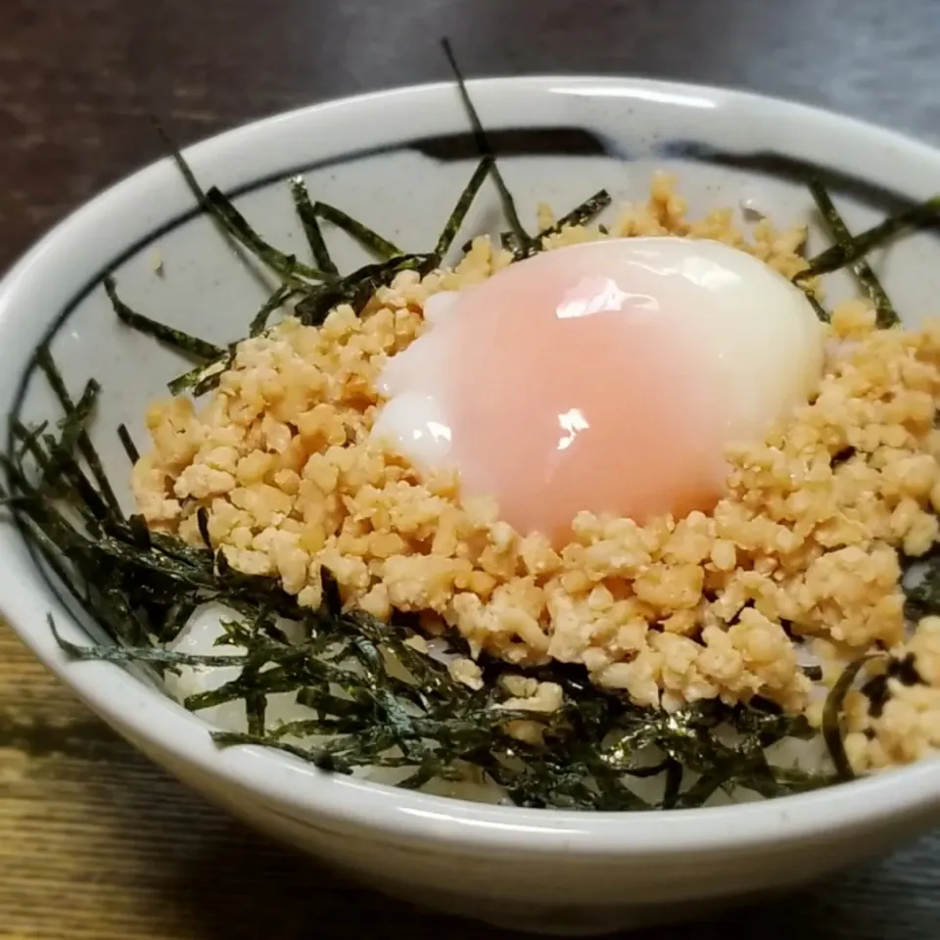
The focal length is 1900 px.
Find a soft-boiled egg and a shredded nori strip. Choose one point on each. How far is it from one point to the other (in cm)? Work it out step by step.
Soft-boiled egg: pixel (600, 378), depth ≈ 22.8 cm
Shredded nori strip: pixel (488, 152), depth ≈ 26.5 cm
Gap across the image ≈ 3.6 cm
Depth gap = 26.5 - 22.8 = 3.7 cm
Total distance = sqrt(gap across the image^2 + depth gap^2) = sqrt(3.6^2 + 3.7^2) = 5.2 cm
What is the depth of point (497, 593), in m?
0.21
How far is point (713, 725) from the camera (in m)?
0.21
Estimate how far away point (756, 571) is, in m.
0.21
